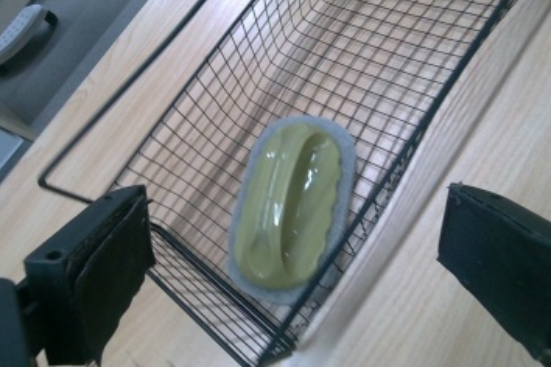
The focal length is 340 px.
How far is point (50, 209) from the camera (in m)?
0.344
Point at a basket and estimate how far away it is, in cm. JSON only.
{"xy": [350, 59], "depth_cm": 28.2}
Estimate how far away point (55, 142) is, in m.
0.377
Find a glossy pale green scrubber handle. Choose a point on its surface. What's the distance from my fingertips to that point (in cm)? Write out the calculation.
Where the fingertips would meet: pixel (287, 203), depth ≈ 11.4 cm
Glossy pale green scrubber handle: pixel (284, 223), depth ≈ 20.6 cm
Ahead = object depth - fingertip depth = 20.6 - 11.4 = 9.2 cm
Right of the fingertips ≈ 0.6 cm
Down from the fingertips ≈ 1.8 cm
Straight-line distance = sqrt(ahead^2 + right^2 + down^2) = sqrt(9.2^2 + 0.6^2 + 1.8^2) = 9.4 cm
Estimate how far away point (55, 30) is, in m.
1.565
